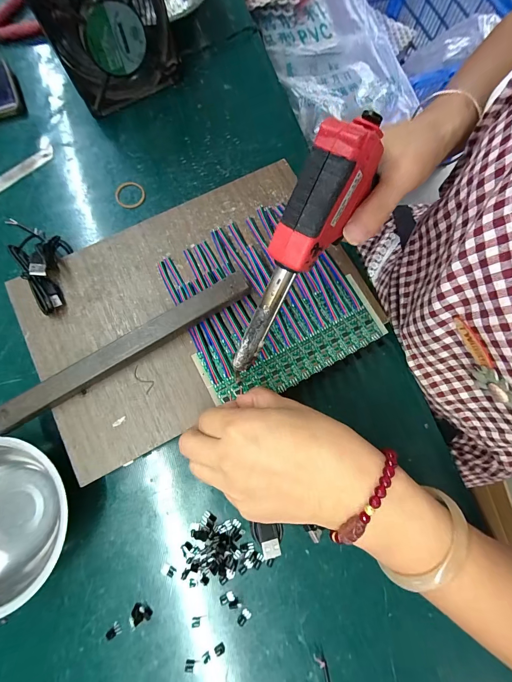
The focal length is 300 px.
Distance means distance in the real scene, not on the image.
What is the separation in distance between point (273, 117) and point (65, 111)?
25.3 centimetres

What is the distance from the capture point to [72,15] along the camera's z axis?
27.5 centimetres

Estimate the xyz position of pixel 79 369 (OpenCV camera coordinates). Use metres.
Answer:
(-0.147, 0.024, 0.250)

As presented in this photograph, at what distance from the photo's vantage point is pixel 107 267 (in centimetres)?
28.5

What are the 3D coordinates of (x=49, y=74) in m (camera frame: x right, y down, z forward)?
(-0.254, -0.328, 0.368)

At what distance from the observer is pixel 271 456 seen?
17.5 centimetres

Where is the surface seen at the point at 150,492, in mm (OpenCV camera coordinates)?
(-96, 139, 274)

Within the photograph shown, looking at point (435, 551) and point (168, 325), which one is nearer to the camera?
point (435, 551)

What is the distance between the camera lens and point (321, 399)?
291mm

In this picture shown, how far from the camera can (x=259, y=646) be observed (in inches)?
9.71

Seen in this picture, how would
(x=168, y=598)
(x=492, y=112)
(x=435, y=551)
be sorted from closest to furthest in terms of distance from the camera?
(x=435, y=551) < (x=492, y=112) < (x=168, y=598)

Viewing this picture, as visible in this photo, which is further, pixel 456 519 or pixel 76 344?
pixel 76 344

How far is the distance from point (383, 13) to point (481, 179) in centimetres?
155.2

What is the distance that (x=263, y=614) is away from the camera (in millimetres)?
251

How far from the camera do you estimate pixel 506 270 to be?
0.172 meters

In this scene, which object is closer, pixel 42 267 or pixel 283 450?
pixel 283 450

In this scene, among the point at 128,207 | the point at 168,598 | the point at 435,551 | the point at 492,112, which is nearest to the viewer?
the point at 435,551

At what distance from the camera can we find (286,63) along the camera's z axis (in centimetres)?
74.7

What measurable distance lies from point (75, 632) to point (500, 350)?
391 millimetres

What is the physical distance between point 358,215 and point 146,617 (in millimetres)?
357

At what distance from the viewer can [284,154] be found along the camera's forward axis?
0.351m

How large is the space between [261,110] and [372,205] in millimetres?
270

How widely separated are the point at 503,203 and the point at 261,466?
0.206m
